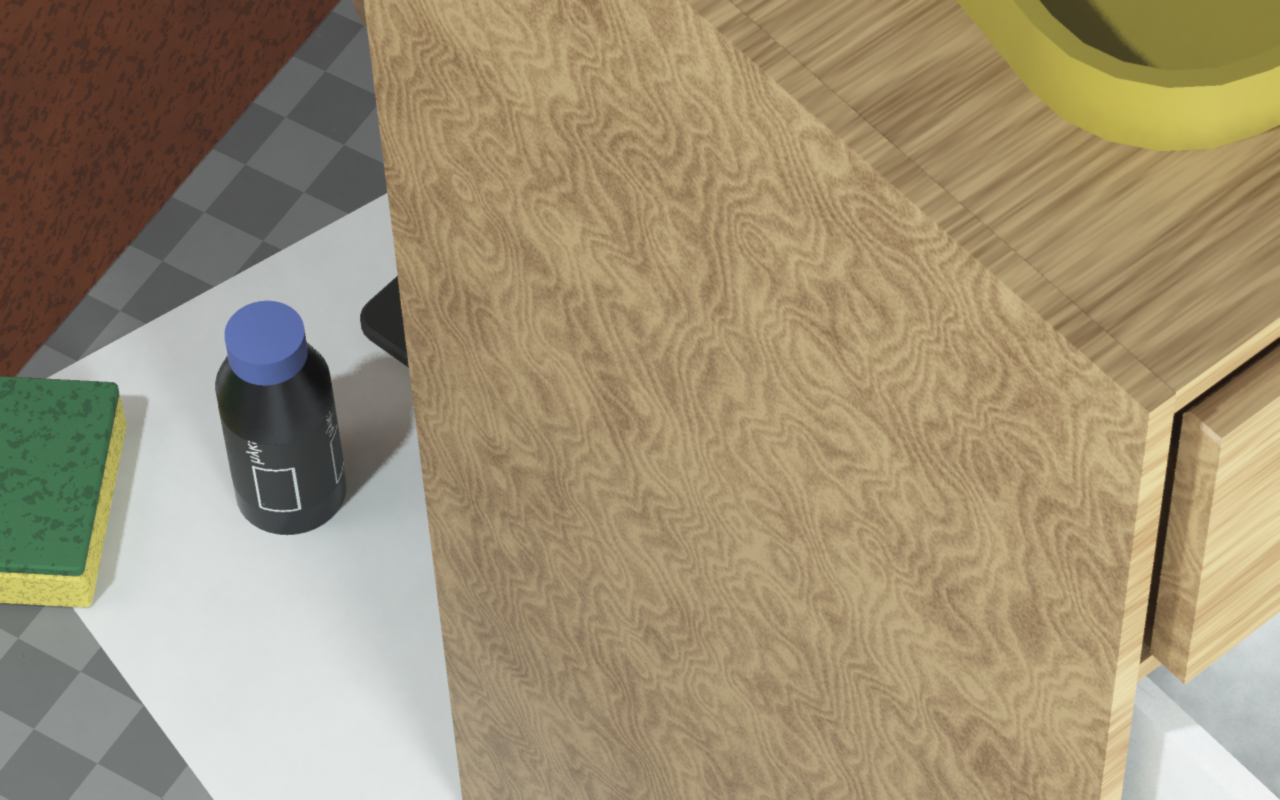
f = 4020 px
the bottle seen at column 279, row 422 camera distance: 1.51m
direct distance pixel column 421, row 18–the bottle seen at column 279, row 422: 0.43m
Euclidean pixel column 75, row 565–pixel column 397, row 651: 0.13m
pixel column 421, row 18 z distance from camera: 1.10m
